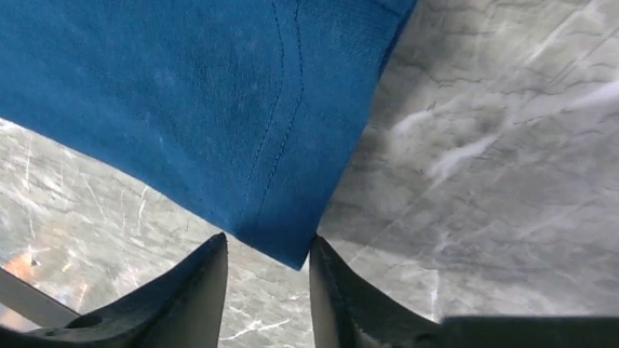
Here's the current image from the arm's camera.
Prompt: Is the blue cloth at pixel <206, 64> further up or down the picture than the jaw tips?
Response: up

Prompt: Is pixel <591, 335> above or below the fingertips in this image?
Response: below

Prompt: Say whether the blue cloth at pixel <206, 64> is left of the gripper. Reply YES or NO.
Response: YES

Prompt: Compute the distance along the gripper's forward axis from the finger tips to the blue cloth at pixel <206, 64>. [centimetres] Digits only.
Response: 2.2

